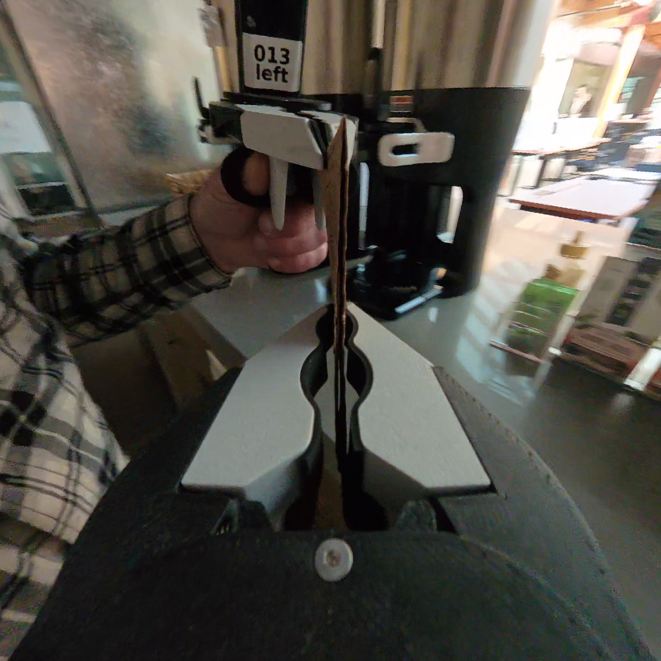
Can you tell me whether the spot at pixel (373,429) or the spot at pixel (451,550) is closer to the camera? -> The spot at pixel (451,550)
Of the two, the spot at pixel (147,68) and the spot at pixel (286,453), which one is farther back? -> The spot at pixel (147,68)
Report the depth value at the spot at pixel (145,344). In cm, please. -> 205 centimeters
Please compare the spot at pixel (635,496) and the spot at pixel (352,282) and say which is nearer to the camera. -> The spot at pixel (635,496)
